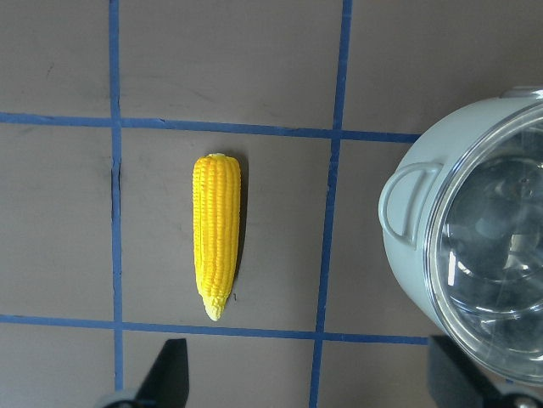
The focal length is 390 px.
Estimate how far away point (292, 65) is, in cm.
41.5
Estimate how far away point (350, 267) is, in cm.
45.4
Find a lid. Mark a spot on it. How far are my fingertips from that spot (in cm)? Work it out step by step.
Where the fingertips would meet: pixel (304, 346), depth ≈ 16.0 cm
Lid: pixel (484, 251), depth ≈ 38.8 cm
Ahead = object depth - fingertip depth = 38.8 - 16.0 = 22.8 cm
Right of the fingertips ≈ 19.5 cm
Down from the fingertips ≈ -1.1 cm
Total distance = sqrt(ahead^2 + right^2 + down^2) = sqrt(22.8^2 + 19.5^2 + (-1.1)^2) = 30.0 cm
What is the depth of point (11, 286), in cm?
45.9
